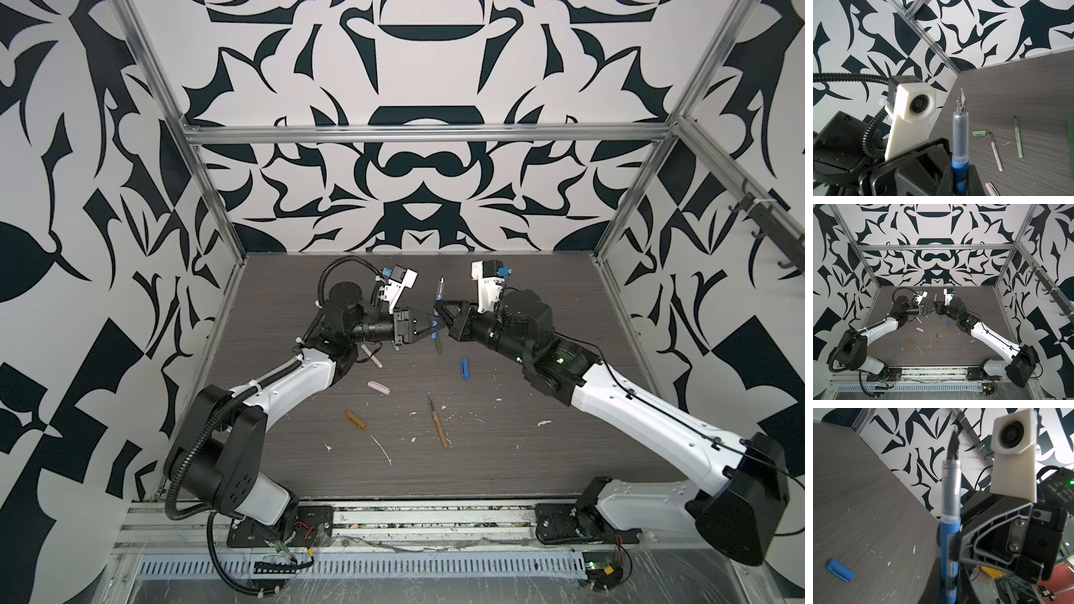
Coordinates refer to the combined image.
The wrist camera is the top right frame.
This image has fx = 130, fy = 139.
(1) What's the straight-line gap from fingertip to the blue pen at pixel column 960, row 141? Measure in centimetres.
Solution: 2.7
